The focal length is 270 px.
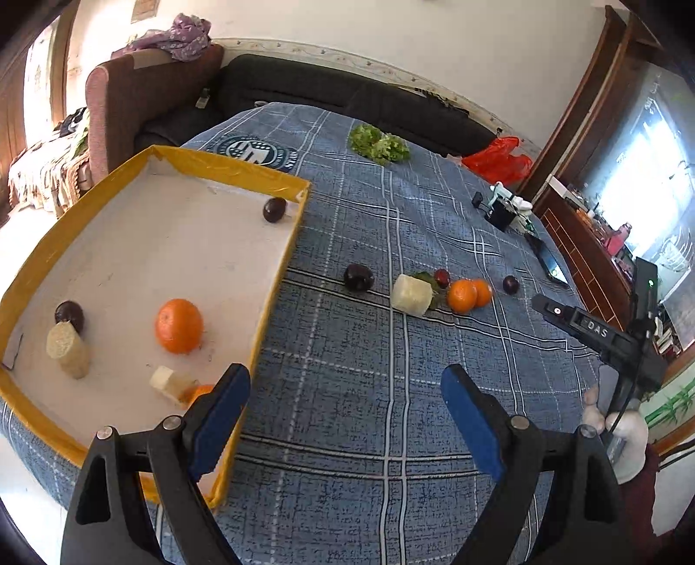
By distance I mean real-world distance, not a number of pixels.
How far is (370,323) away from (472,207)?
0.427 meters

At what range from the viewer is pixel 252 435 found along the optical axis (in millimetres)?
149

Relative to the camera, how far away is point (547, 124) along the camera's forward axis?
1.230 meters

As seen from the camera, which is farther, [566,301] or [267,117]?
[267,117]

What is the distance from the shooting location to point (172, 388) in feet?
0.406

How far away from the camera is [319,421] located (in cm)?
17.0

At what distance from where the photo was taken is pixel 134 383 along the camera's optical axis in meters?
0.133

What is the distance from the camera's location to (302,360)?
197 mm

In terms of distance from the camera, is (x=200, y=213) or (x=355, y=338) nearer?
(x=355, y=338)

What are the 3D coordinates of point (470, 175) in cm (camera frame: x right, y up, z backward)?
(34.5, 32.5, -63.6)

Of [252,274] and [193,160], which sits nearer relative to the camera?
[252,274]

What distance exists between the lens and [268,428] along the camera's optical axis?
156 mm

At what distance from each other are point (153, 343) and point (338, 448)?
0.502ft

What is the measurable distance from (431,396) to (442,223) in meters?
0.288

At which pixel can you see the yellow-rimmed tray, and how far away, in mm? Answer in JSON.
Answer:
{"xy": [226, 170], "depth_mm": 273}

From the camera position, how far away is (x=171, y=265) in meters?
0.200

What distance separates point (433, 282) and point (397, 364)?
0.107 meters

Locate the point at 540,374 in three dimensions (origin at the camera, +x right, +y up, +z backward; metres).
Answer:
(0.251, -0.107, -0.268)
